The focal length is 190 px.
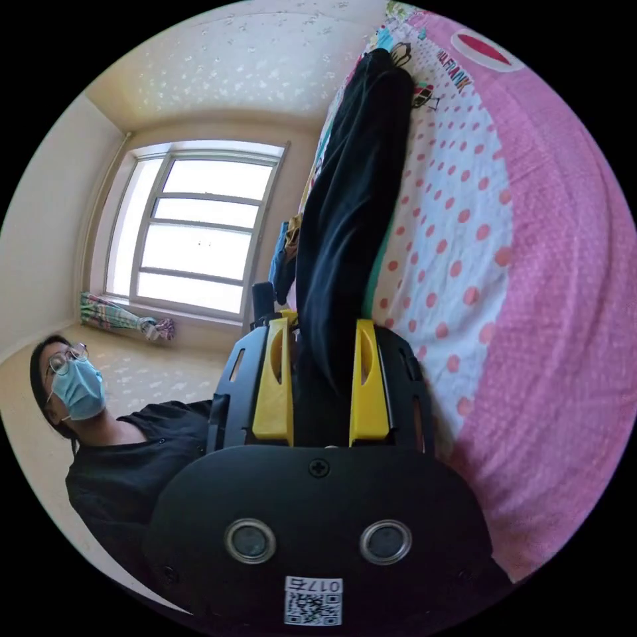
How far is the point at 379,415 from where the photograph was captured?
0.211ft

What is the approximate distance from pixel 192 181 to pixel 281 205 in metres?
1.114

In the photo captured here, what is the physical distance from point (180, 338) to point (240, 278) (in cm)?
87.3

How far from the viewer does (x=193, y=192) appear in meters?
1.384

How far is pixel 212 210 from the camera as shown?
1.497 meters

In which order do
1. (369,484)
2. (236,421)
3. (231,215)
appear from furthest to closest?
(231,215)
(236,421)
(369,484)

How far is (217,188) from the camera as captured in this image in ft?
4.750

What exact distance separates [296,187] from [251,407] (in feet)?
6.217

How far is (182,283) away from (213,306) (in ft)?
1.432

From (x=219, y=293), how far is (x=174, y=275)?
1.826 ft

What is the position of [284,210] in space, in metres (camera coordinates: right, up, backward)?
(-0.320, 1.046, -1.493)

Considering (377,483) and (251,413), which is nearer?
(377,483)

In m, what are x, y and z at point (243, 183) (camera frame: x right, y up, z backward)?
(-0.793, 1.472, -1.502)

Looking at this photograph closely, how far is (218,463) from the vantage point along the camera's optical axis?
42mm

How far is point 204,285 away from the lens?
65.51 inches

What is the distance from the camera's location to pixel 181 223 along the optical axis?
1.433 metres

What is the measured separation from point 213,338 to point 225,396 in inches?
74.72

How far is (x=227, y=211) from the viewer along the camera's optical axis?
1.544 metres

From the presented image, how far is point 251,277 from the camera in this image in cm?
165.6

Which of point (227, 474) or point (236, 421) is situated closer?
point (227, 474)

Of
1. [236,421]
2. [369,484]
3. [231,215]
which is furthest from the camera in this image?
[231,215]

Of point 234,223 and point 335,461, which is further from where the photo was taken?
point 234,223

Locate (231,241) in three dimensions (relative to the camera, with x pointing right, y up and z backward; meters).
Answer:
(-0.890, 0.847, -1.640)
